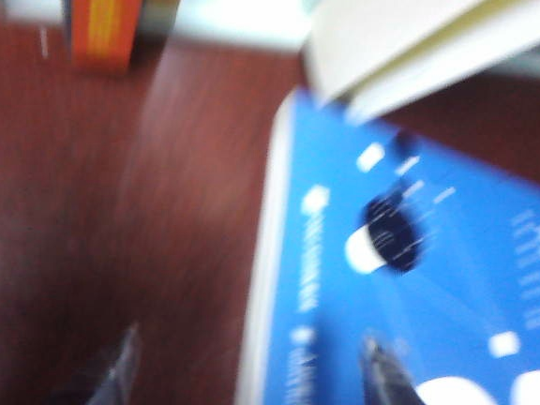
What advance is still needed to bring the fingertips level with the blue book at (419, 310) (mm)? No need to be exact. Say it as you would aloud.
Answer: fifty-eight millimetres
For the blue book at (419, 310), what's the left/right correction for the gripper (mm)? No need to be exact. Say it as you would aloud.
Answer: right by sixty millimetres
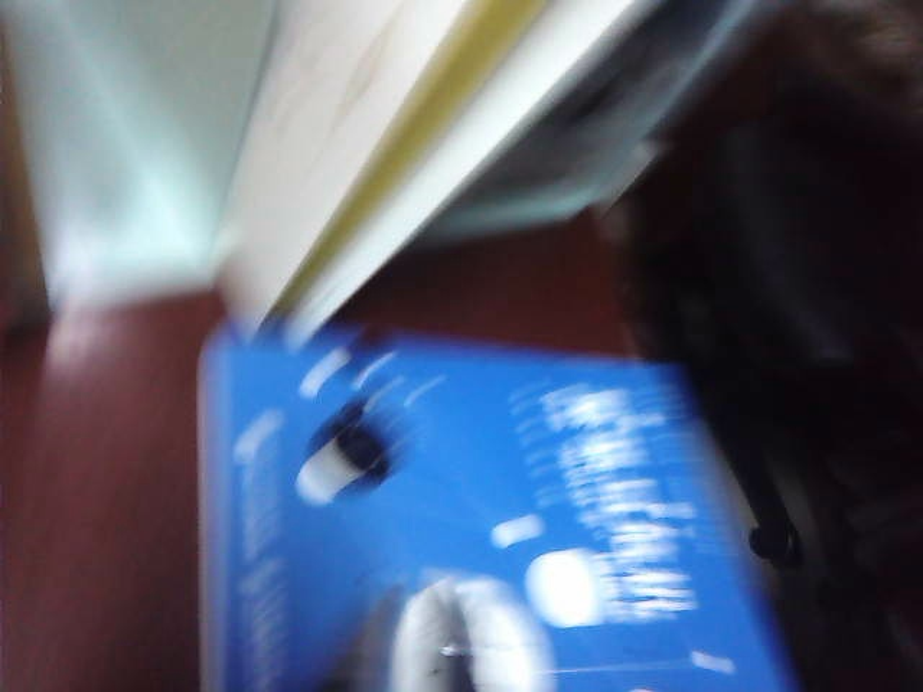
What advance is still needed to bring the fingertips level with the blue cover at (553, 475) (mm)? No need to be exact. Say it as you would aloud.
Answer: one hundred fifty-five millimetres
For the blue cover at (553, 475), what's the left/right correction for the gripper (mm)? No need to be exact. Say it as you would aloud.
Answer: right by forty-two millimetres
